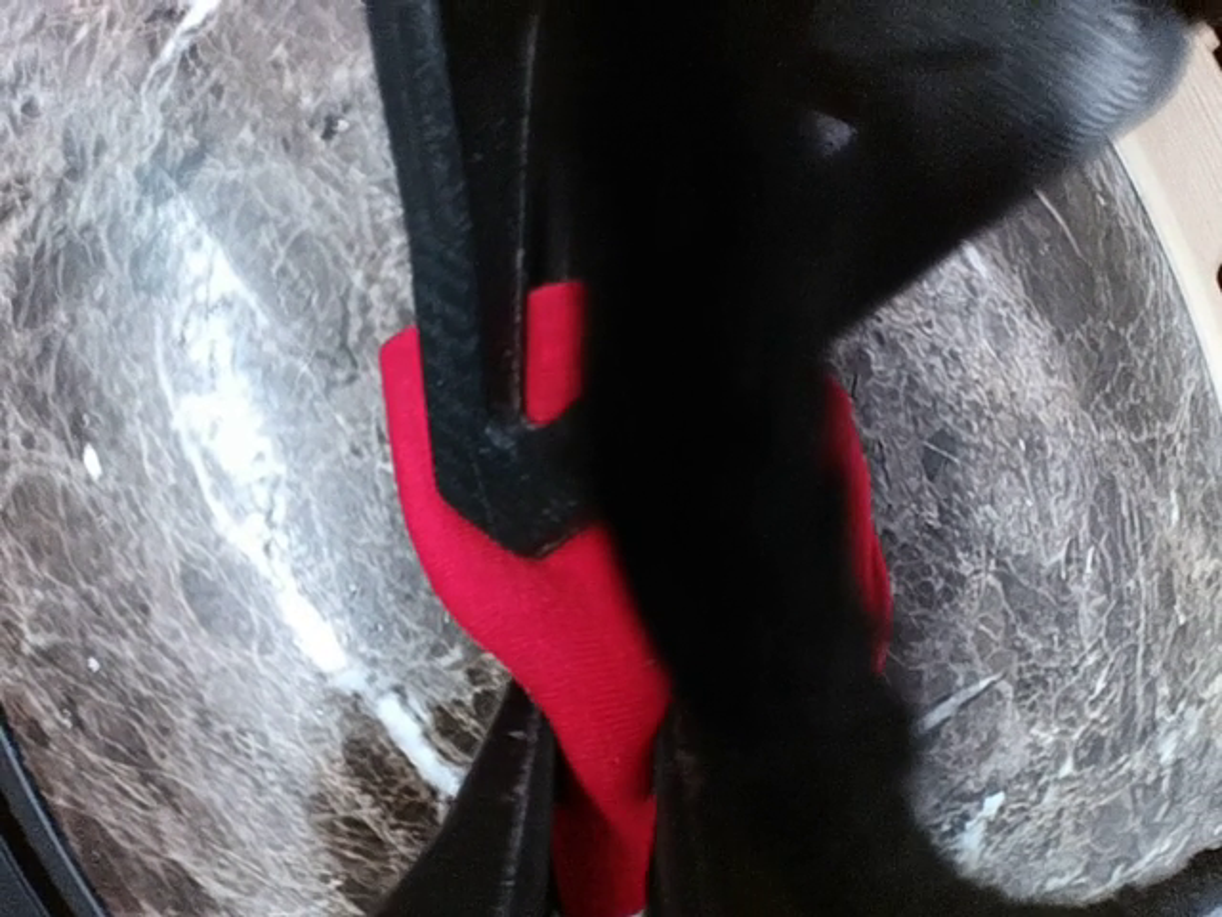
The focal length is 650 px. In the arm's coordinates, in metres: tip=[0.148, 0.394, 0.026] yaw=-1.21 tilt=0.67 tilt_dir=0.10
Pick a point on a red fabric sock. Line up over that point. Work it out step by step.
Red fabric sock: at (554, 616)
Going straight down, the gripper lands at: (600, 693)
Error right in the picture ≈ -0.007 m
Error up in the picture ≈ 0.012 m
Picture right, in the arm's axes = (cos(yaw), sin(yaw)) = (cos(-1.21), sin(-1.21)) = (0.353, -0.936)
Picture up, in the arm's axes = (-sin(yaw), cos(yaw)) = (0.936, 0.353)
Move = error right · picture right + error up · picture up = -0.007 · (0.353, -0.936) + 0.012 · (0.936, 0.353) = (0.009, 0.011) m
Target = tip + move = (0.148, 0.394) + (0.009, 0.011) = (0.157, 0.405) m
Distance to move = √(0.009² + 0.011²) = 0.014 m
Already lined up (within 0.02 m)? 0.014 < 0.02, so yes
